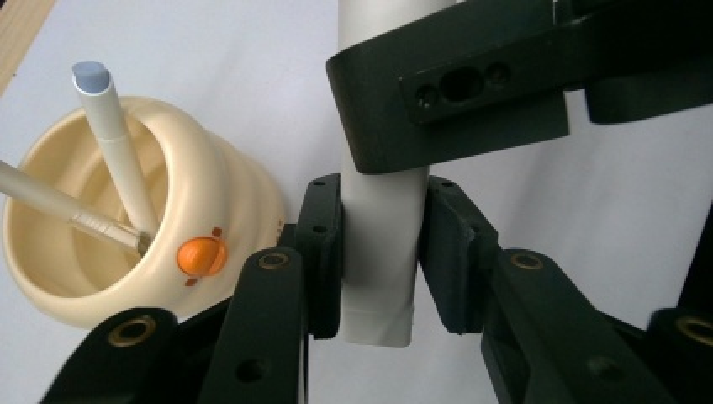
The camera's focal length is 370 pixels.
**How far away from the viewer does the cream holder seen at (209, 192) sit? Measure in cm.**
14.7 cm

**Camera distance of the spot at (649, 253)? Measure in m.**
0.192 m

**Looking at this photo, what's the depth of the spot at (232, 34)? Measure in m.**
0.271 m

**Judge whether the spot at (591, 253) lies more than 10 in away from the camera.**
nope

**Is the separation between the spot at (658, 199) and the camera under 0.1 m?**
nope

